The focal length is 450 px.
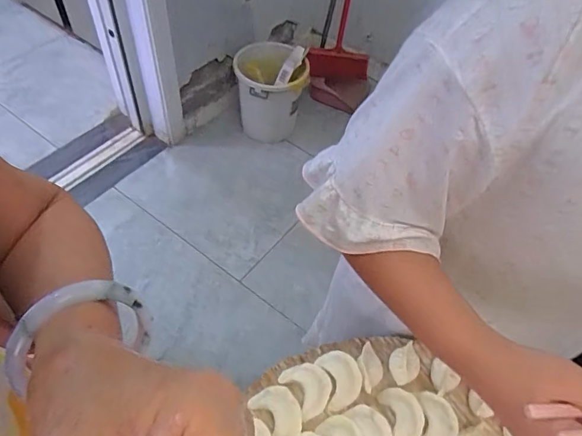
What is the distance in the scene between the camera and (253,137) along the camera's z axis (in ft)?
5.553

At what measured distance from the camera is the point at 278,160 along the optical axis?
5.356 feet

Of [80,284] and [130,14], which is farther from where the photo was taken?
[130,14]

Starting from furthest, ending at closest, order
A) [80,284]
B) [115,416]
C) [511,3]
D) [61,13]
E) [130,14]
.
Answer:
[61,13]
[130,14]
[511,3]
[80,284]
[115,416]

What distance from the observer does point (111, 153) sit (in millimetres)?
1747

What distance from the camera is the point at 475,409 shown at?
499mm

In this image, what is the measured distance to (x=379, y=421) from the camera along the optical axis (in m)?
0.476

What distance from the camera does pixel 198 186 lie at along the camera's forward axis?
1.602m

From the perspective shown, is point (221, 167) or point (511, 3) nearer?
point (511, 3)

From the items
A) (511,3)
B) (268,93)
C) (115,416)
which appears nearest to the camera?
(115,416)

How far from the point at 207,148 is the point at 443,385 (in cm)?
137.7

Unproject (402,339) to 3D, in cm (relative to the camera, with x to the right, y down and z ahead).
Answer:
(13.6, 14.8, 54.6)

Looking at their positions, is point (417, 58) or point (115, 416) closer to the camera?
point (115, 416)

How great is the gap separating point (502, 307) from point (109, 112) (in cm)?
169.5

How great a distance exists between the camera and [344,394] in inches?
19.75

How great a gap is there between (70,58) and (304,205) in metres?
1.927

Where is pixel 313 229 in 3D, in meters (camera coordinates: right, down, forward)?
(0.019, 0.010, 0.382)

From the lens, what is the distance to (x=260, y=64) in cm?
160.2

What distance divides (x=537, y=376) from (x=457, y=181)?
0.141 m

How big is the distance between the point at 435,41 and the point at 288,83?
4.241 feet

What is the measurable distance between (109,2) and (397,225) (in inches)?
50.58

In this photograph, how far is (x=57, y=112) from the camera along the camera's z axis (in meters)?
1.846

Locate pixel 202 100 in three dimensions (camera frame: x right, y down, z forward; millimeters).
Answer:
(-352, -468, 1784)
